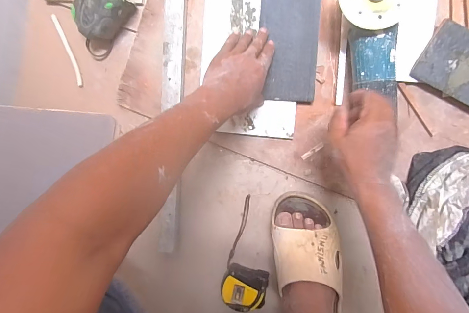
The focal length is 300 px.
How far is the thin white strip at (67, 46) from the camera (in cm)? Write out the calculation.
Edge pixels: (53, 14), (82, 87)
Actual size ≈ 14.3 cm
Size in pixels = √((82 - 53)² + (87 - 14)²) = 79 px
Depth = focal length × actual size / size in pixels = 300 × 14.3 / 79 = 54.3 cm
